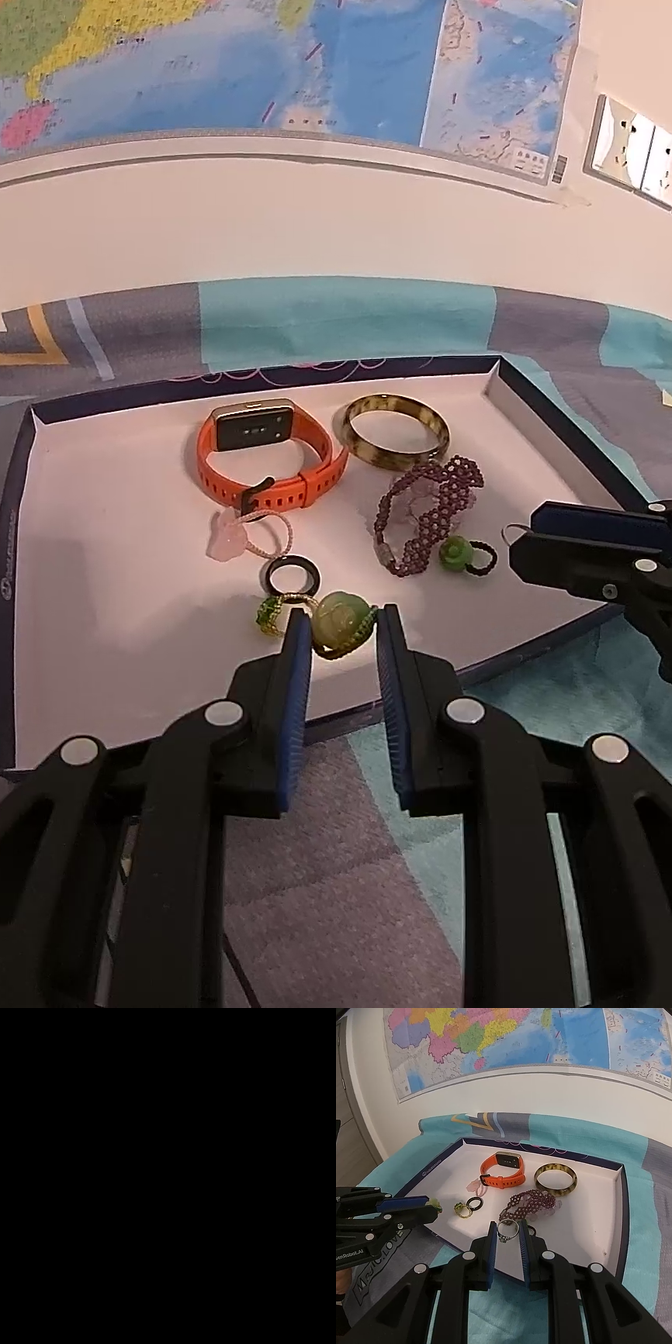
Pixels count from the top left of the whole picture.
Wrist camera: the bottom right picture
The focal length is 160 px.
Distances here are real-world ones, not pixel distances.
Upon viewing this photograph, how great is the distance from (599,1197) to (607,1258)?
0.282 ft

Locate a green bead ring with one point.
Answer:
[462,1211]

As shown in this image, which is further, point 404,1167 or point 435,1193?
point 404,1167

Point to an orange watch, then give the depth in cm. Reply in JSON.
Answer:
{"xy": [503, 1171], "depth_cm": 25.2}

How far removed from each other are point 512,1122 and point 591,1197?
9.32 inches

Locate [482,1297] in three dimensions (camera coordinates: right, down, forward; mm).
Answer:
(-21, 113, 115)

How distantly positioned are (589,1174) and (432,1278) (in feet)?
0.754

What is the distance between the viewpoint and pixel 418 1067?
0.381 m

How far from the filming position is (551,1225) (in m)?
0.165

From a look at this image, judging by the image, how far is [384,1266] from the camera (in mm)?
143

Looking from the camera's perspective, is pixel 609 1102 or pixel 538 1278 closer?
pixel 538 1278

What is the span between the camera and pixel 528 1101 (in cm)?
31.4

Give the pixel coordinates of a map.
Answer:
(519, 1042)

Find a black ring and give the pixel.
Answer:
(476, 1203)

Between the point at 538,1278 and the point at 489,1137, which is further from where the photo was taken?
the point at 489,1137

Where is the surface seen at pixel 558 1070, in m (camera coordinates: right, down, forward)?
(0.101, -0.201, 0.238)

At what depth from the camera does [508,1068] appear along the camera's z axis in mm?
282

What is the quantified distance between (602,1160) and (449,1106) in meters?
0.432

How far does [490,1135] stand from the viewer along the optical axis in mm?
397

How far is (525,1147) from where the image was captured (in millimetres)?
253

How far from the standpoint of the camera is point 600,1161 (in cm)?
19.7

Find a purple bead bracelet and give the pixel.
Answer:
[528, 1206]

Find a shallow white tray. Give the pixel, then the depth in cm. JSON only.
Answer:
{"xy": [589, 1230], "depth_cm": 14.9}
